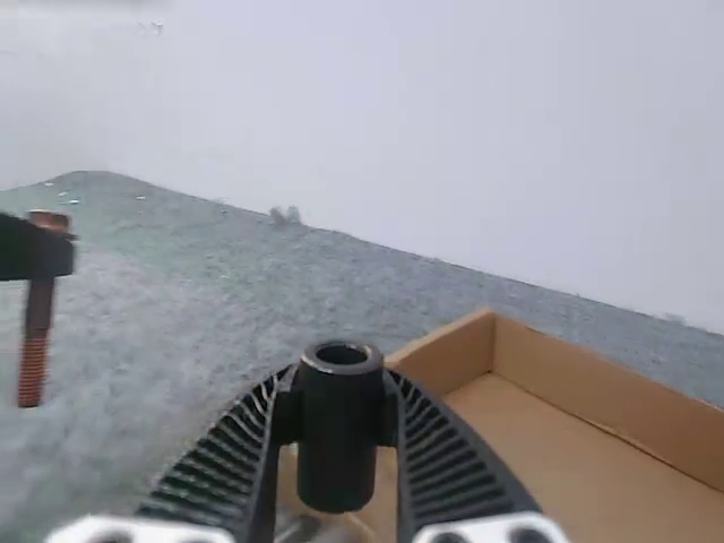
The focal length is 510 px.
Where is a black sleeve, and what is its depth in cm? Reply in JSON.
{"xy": [337, 430], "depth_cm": 11.5}
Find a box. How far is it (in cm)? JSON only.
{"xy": [634, 396], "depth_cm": 25.1}
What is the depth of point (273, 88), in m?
0.51
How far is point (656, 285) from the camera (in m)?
0.39
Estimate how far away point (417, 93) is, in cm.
43.5
